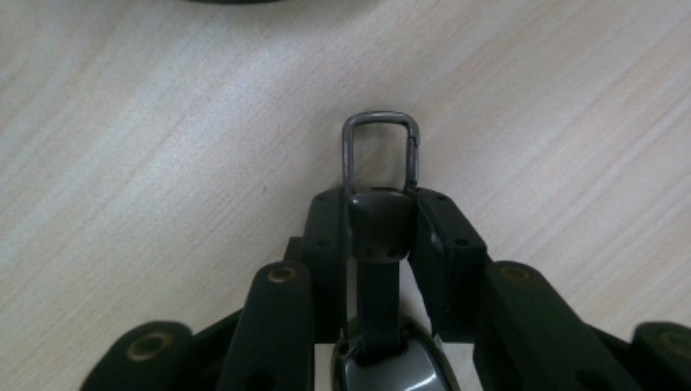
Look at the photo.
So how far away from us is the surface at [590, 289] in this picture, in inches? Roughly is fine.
It's 5 inches away.

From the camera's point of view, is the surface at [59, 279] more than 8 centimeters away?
yes

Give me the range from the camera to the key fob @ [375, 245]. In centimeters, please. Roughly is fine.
It's about 9 centimeters away.

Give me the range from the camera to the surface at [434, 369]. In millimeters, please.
Approximately 88 millimeters.

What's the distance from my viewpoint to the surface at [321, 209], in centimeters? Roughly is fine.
Close to 8 centimeters.

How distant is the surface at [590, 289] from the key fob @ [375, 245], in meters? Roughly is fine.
Approximately 0.09 meters.

